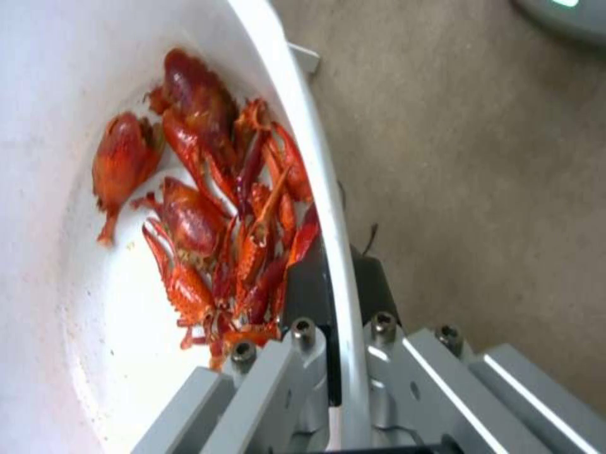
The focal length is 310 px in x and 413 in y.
Question: What's farther from the viewpoint: the spot at pixel (516, 222) or the spot at pixel (315, 71)?
A: the spot at pixel (516, 222)
B: the spot at pixel (315, 71)
Answer: B

Question: What's farther from the viewpoint: the spot at pixel (528, 307) or the spot at pixel (402, 134)?
A: the spot at pixel (528, 307)
B: the spot at pixel (402, 134)
Answer: B

Question: What's farther from the viewpoint: the spot at pixel (576, 227) or the spot at pixel (320, 95)?
A: the spot at pixel (320, 95)
B: the spot at pixel (576, 227)
Answer: A

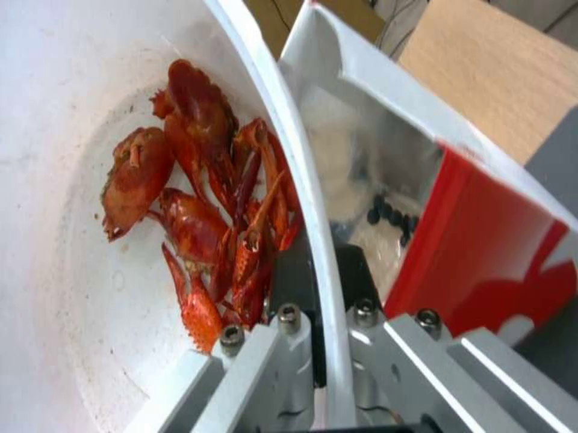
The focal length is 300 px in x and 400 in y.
Question: What's farther from the viewpoint: the spot at pixel (85, 77) or the spot at pixel (150, 351)?
A: the spot at pixel (85, 77)
B: the spot at pixel (150, 351)
Answer: B

Question: What's farther from the viewpoint: the spot at pixel (133, 254) or the spot at pixel (152, 56)?
A: the spot at pixel (152, 56)
B: the spot at pixel (133, 254)
Answer: B

